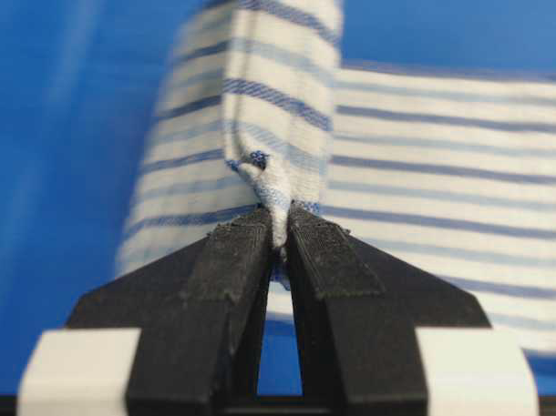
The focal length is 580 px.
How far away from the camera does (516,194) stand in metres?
0.265

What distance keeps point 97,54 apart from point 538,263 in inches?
9.88

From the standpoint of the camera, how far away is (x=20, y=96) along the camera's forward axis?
315 millimetres

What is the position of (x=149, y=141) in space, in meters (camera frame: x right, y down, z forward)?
(-0.066, -0.034, 0.297)

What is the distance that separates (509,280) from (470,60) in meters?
0.121

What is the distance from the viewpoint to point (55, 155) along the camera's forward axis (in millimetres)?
298

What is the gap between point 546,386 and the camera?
0.781 ft

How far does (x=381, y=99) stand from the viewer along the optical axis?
28.9 centimetres

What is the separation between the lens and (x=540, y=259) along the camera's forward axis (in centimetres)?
25.2

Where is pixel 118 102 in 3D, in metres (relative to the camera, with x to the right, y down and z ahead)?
(-0.085, -0.057, 0.309)

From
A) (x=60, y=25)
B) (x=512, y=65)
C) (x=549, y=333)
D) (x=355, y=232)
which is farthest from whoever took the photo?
(x=60, y=25)

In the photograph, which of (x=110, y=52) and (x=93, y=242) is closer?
(x=93, y=242)

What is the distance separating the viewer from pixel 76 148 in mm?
299

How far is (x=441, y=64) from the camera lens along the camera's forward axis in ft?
0.994

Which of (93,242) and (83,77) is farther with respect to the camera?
(83,77)

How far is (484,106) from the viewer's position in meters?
0.283

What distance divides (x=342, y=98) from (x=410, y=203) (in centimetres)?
6.3

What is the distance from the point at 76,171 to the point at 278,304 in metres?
0.127

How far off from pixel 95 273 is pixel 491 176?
0.190m

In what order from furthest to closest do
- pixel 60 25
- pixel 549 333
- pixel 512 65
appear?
1. pixel 60 25
2. pixel 512 65
3. pixel 549 333

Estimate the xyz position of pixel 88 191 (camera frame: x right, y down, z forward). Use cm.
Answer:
(-9.5, -0.8, 28.8)

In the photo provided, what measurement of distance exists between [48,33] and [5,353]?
0.602 feet
